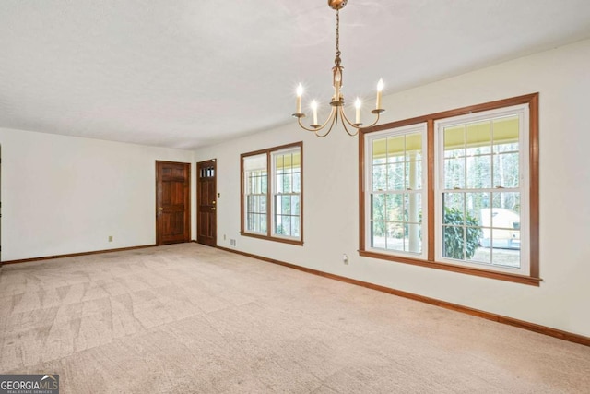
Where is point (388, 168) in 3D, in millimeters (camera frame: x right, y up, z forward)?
(1240, 379, 3834)

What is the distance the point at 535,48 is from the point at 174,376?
3.95 meters

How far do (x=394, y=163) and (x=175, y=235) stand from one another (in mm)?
5990

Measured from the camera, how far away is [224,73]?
305cm

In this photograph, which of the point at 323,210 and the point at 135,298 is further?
the point at 323,210

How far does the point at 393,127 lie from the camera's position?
3.71m

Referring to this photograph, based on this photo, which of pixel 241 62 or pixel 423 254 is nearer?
pixel 241 62

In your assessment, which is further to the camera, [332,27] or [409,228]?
[409,228]

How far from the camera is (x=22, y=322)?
2.83m

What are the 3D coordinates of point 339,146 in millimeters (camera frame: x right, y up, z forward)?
(662, 751, 4281)

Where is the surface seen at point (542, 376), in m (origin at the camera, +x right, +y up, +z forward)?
(1.71, -1.24, 2.00)

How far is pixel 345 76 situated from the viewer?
3133mm

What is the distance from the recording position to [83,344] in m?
2.41

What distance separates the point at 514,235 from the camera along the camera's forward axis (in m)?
2.95

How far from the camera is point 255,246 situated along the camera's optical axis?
5867mm

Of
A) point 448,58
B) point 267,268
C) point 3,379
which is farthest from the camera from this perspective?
point 267,268

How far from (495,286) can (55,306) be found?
472 centimetres

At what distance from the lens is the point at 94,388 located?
73.5 inches

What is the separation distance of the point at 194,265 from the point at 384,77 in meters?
4.32

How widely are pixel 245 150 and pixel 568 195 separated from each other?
5.11m

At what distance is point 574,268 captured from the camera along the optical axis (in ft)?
8.20

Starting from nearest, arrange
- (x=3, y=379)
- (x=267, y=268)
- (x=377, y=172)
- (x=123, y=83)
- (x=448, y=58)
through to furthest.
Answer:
(x=3, y=379)
(x=448, y=58)
(x=123, y=83)
(x=377, y=172)
(x=267, y=268)

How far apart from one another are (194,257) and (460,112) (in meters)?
5.20
